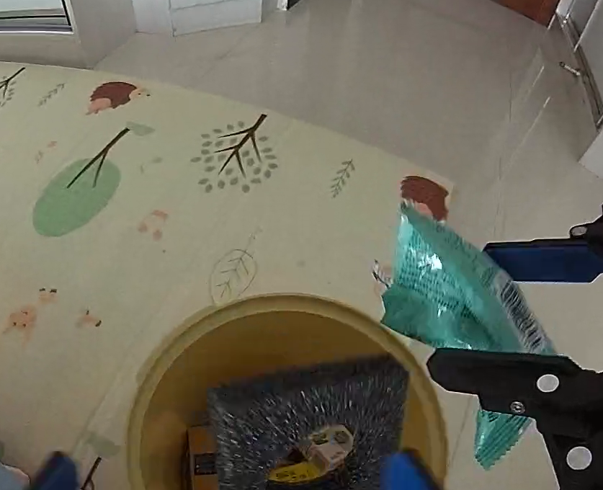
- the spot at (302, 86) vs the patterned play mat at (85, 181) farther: spot at (302, 86)
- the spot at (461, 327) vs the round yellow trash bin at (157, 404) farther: round yellow trash bin at (157, 404)
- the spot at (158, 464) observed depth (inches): 15.3
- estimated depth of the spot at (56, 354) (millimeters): 606
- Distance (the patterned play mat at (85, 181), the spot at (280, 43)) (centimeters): 71.8
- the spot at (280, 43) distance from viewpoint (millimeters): 1216
